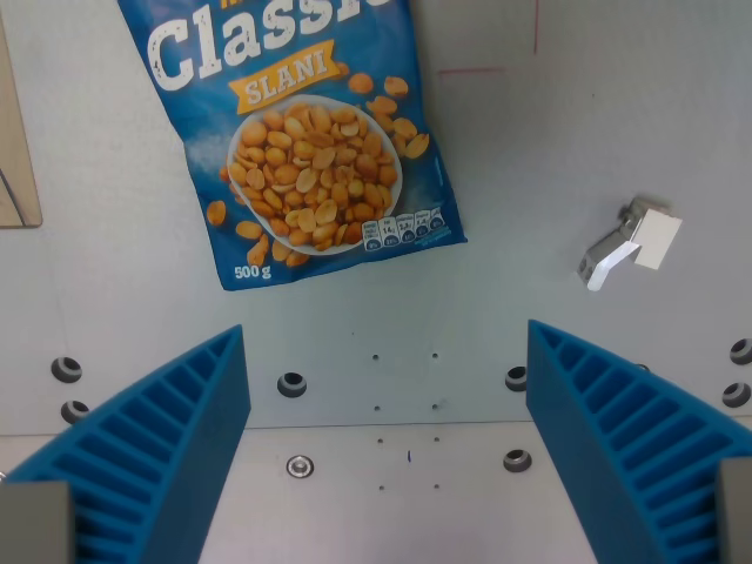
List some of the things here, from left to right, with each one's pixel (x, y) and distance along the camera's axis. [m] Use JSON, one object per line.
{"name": "wooden board", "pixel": [19, 201], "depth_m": 0.399}
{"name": "blue peanut bag", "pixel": [310, 149], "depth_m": 0.354}
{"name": "metal bracket", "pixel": [646, 229], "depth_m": 0.382}

